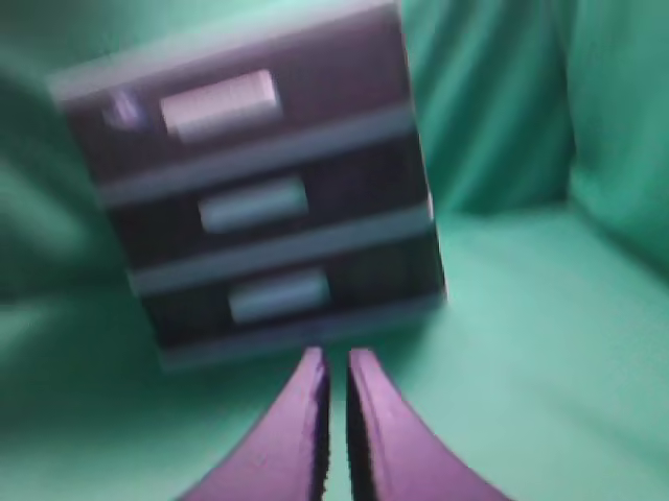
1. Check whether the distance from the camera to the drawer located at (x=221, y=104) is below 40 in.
Yes
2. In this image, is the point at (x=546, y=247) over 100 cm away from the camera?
No
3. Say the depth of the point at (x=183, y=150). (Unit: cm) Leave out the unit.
49.0
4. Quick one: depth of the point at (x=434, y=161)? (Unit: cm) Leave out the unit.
69.7
